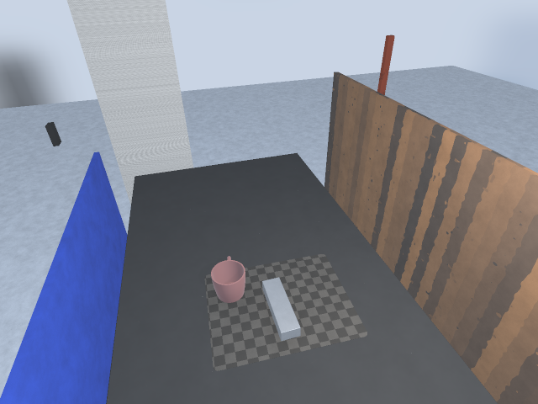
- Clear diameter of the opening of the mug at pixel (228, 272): 8.1 cm
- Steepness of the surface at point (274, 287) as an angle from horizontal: 0°
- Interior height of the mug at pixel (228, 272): 7.3 cm
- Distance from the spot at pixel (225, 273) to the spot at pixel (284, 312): 20.2 cm
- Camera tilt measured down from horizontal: 34°
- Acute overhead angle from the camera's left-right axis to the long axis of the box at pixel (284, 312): 74°
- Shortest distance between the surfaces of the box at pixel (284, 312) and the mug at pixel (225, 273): 4.5 cm
